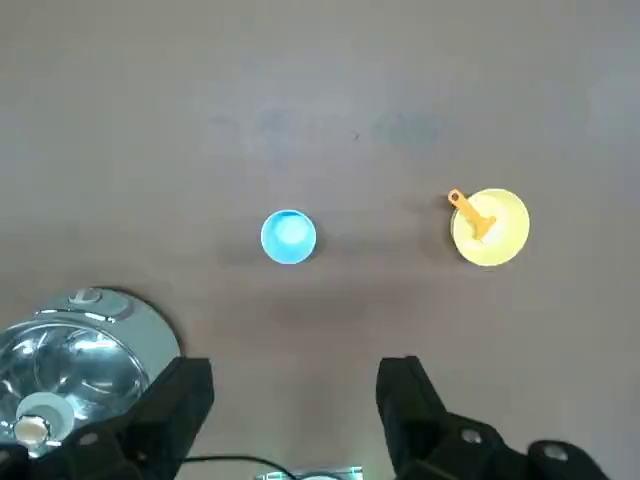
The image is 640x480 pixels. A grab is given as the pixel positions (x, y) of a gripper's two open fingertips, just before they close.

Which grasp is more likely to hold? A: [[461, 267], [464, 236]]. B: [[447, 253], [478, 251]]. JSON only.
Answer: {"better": "A", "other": "slips"}

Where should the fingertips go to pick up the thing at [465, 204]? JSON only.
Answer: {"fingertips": [[470, 238], [485, 183]]}

